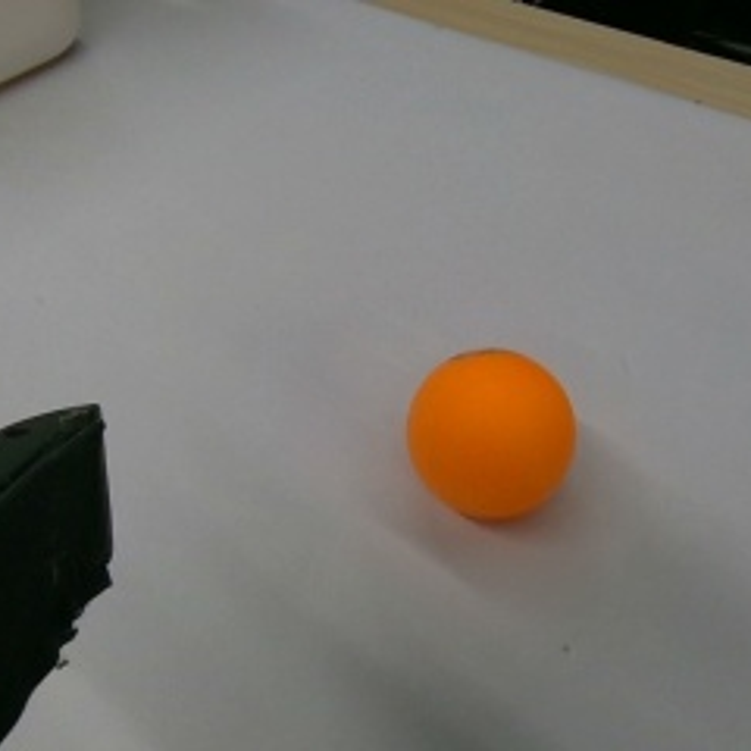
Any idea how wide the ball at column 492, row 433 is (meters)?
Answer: 0.038
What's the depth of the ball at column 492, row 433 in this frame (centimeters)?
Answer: 15.1
